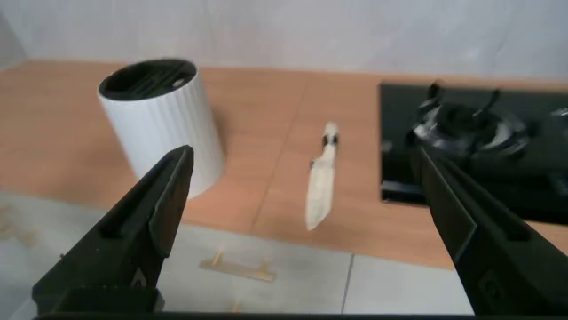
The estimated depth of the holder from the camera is 0.393 metres.
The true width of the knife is 0.045 metres.
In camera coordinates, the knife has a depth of 0.495 metres.
